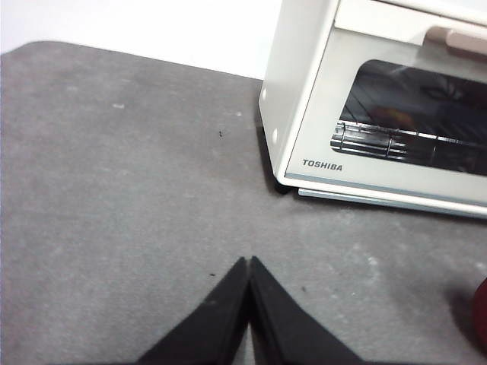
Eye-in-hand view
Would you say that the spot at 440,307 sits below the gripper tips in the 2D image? Yes.
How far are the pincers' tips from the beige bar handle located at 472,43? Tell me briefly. The fingertips are 0.245 metres from the beige bar handle located at 472,43.
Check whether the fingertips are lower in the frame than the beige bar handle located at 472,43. Yes.
